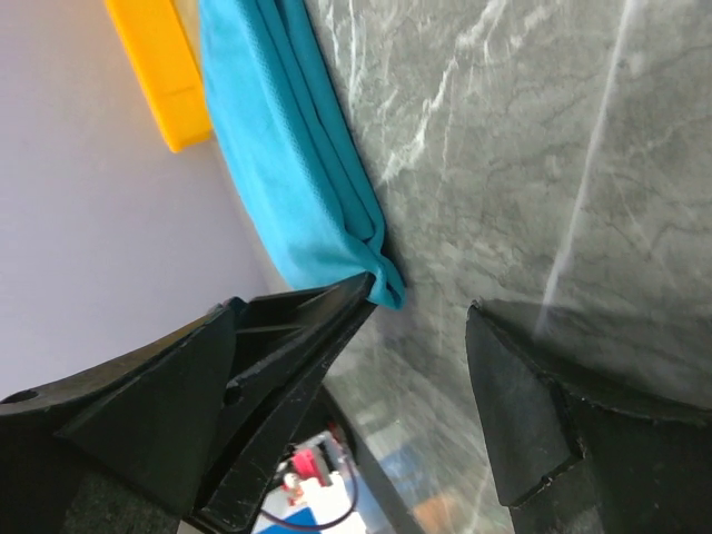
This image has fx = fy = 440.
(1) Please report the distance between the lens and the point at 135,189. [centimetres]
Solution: About 72.0 cm.
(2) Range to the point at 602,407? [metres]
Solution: About 0.067 m.
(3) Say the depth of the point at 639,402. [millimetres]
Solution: About 72 mm.
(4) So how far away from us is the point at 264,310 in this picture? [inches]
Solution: About 9.2 in.
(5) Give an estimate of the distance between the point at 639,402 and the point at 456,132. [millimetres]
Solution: About 78 mm.
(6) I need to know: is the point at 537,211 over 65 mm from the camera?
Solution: Yes.
